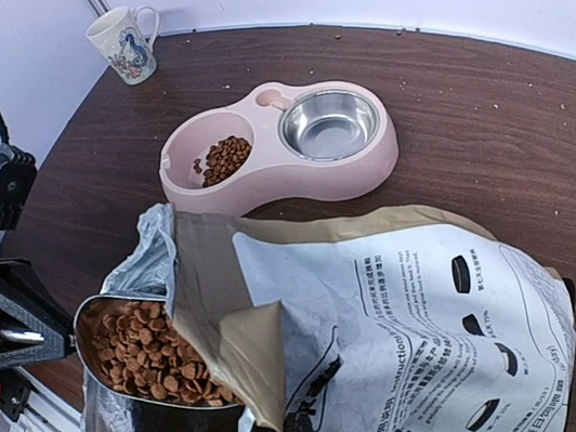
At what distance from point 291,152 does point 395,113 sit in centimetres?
16.6

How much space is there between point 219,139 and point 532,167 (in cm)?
41.6

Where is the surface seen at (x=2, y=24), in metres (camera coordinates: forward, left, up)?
(0.496, 0.550, 0.382)

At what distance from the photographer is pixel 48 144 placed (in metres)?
0.668

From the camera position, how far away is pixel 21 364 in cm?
16.3

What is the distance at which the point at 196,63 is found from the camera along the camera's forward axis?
632mm

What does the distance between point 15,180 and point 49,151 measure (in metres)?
0.557

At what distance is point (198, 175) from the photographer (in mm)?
488

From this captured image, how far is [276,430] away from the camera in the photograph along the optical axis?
7.7 cm

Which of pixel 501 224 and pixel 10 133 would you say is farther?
pixel 10 133

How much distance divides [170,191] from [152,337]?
0.920 ft

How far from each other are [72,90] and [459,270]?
84.3cm

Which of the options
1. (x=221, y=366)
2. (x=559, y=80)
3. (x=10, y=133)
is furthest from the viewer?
(x=10, y=133)

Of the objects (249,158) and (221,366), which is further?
(249,158)

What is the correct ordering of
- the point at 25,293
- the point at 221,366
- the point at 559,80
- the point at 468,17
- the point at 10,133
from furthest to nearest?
the point at 10,133 > the point at 468,17 > the point at 559,80 > the point at 25,293 > the point at 221,366

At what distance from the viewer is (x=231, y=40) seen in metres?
0.645

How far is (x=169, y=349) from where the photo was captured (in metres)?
0.170

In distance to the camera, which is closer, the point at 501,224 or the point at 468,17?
the point at 501,224

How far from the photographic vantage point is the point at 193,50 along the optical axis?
0.660 m

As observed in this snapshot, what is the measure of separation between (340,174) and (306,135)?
9.0 centimetres

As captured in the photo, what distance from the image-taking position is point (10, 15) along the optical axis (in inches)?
19.94

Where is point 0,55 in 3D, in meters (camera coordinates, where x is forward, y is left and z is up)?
(0.514, 0.554, 0.320)

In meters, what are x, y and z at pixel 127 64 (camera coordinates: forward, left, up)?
(0.603, 0.298, 0.286)
